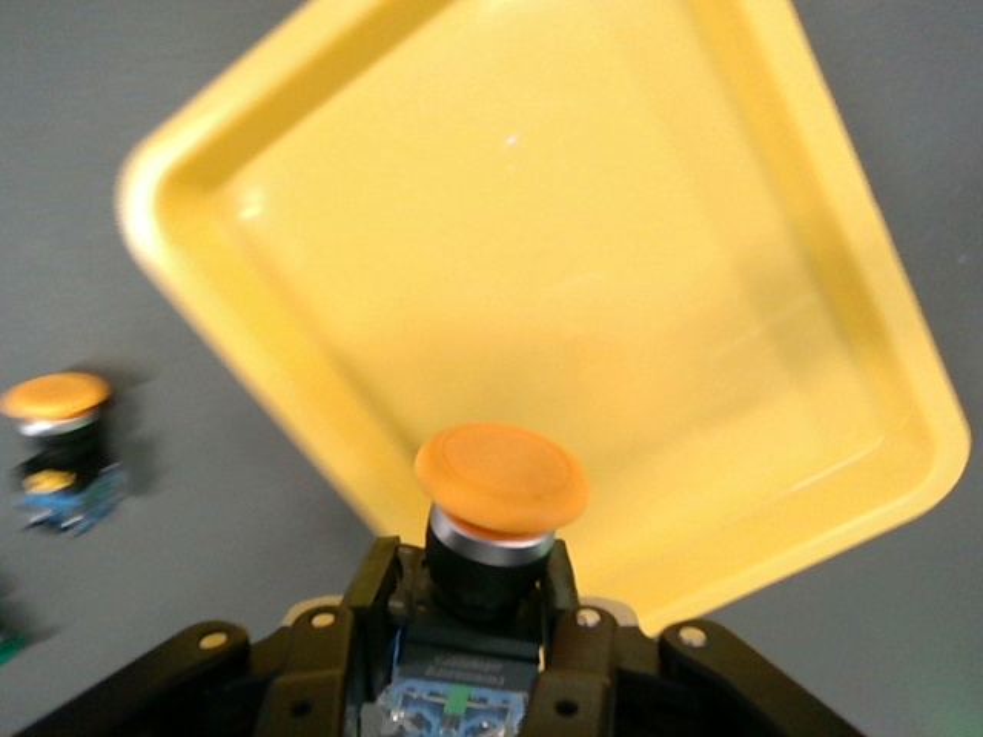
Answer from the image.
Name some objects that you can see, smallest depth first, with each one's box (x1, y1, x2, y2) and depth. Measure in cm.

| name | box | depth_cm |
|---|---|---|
| green object | [444, 685, 472, 717] | 13.5 |
| yellow plastic tray | [120, 0, 968, 630] | 26.9 |

